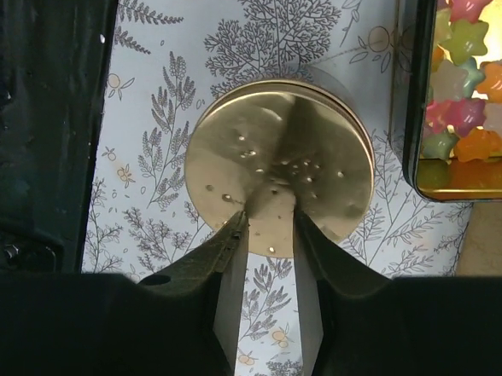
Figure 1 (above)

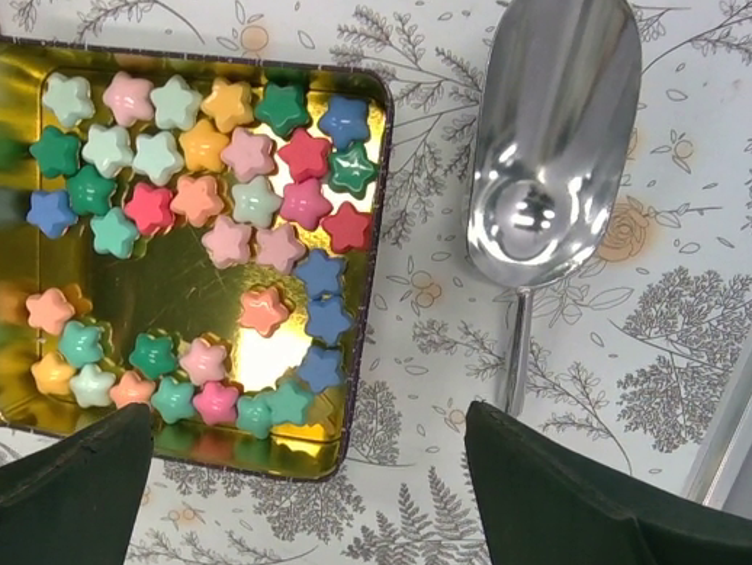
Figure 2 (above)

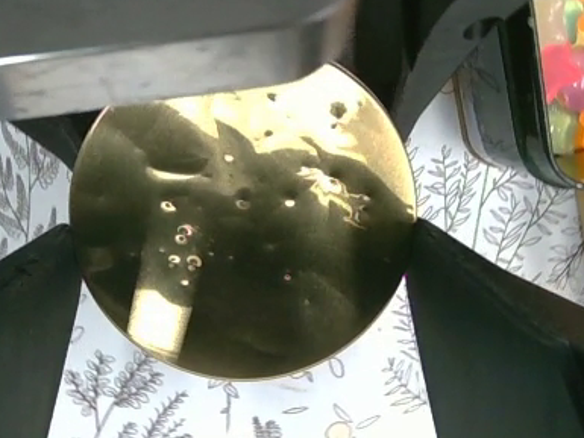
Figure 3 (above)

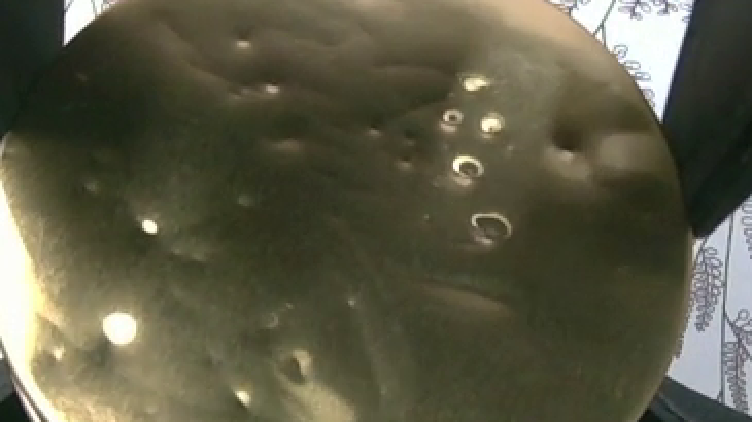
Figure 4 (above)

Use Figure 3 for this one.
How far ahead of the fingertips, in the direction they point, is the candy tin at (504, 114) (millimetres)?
33 mm
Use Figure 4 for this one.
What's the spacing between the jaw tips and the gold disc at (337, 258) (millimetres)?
63 mm
